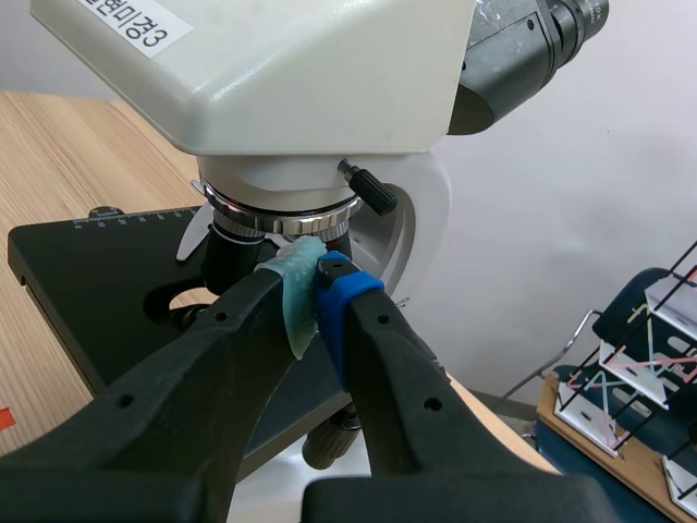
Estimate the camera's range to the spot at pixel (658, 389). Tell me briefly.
I'd estimate 956 millimeters.

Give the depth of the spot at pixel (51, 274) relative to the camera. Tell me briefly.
It's about 167 millimeters away.

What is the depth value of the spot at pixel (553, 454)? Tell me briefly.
It's 950 millimeters away.

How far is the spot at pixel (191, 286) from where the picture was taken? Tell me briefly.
About 194 millimeters.

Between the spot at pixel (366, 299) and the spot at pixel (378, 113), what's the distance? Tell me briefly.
About 60 millimeters, straight-line.

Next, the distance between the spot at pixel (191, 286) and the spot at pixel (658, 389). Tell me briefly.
Around 1116 millimeters.

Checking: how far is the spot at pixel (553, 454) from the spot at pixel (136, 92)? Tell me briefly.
Close to 1098 millimeters.

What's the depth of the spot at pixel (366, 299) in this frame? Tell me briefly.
Depth: 100 millimeters.

